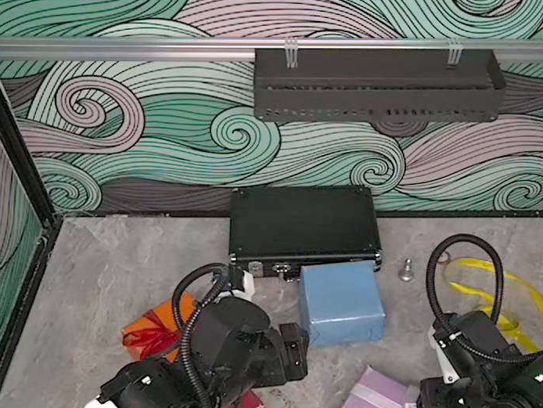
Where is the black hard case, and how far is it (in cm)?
(275, 229), 116.2 cm
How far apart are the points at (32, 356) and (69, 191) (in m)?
0.40
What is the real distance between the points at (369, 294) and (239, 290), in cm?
40.4
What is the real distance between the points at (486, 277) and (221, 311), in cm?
73.8
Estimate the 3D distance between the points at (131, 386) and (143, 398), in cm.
1.8
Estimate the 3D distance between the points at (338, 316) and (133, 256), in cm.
46.4
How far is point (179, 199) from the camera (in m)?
1.24
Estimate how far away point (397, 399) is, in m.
0.87
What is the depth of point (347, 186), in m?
1.23
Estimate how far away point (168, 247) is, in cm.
118.8
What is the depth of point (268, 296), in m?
1.10
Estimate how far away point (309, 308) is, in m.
0.99
